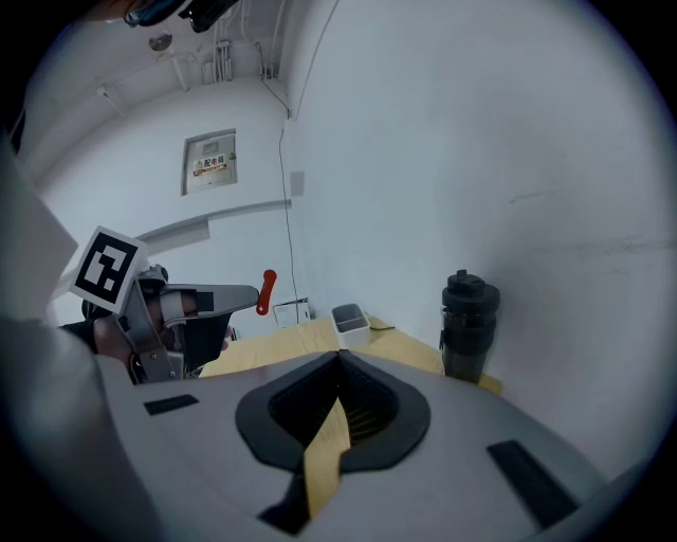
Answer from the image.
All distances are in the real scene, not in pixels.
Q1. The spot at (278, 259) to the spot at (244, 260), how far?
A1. roughly 258 millimeters

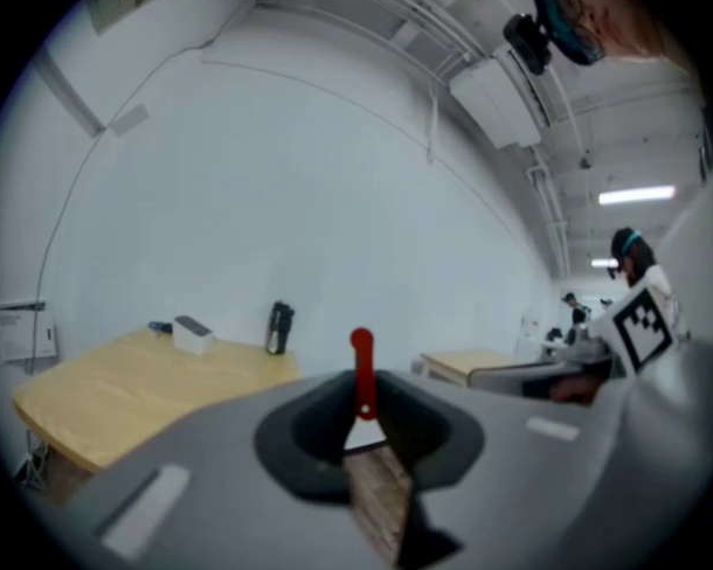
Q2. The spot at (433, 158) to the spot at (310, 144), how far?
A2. roughly 901 millimeters

